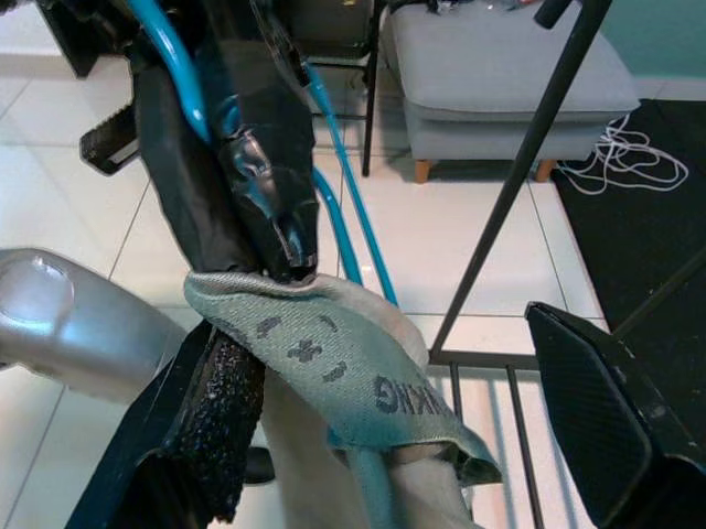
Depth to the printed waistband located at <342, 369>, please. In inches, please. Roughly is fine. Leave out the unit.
4
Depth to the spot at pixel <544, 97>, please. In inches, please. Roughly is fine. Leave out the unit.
17
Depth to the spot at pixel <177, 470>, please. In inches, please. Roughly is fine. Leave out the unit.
3
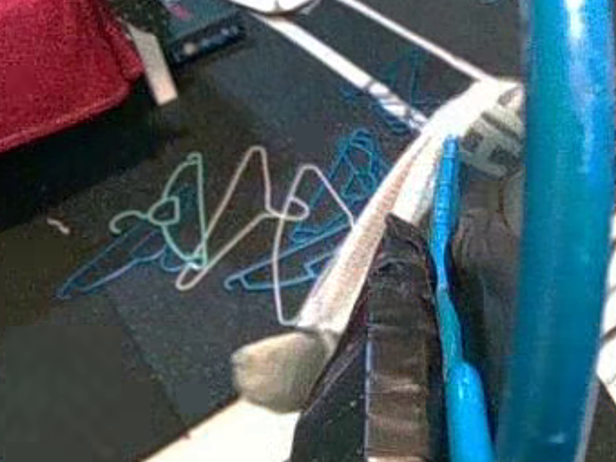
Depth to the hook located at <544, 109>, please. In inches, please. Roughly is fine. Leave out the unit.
2
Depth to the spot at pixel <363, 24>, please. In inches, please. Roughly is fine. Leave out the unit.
69
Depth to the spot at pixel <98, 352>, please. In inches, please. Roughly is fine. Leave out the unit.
46
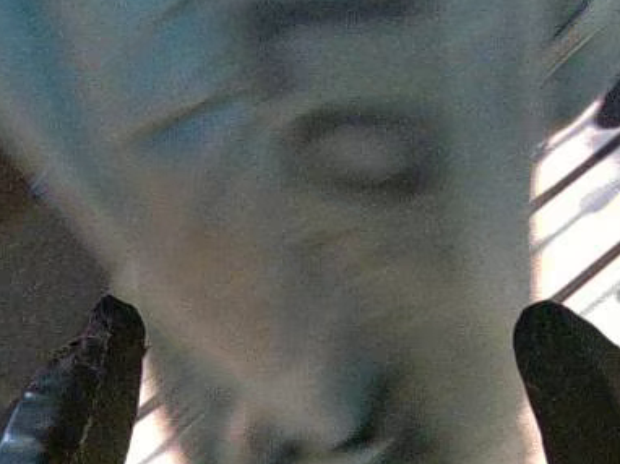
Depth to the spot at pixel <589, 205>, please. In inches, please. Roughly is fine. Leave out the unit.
38
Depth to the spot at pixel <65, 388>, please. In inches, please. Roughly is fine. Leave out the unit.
3
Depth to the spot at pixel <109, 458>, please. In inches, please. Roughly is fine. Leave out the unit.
3
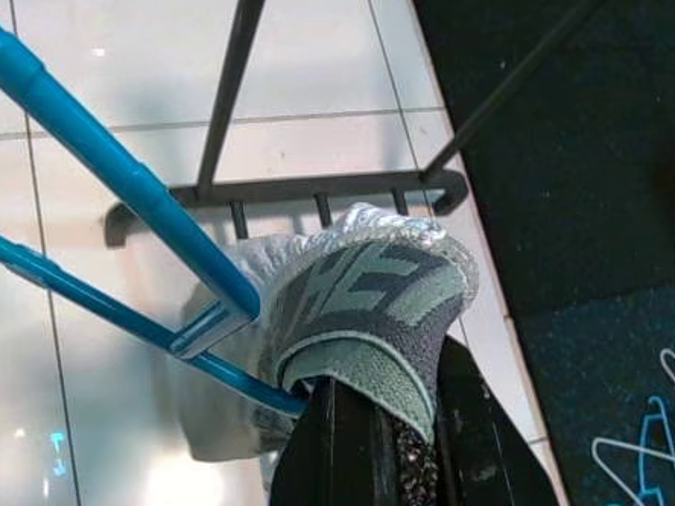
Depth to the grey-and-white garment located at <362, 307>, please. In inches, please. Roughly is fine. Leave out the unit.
4
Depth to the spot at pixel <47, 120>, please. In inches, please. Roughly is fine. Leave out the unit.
3
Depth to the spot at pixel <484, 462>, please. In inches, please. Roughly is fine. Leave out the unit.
3
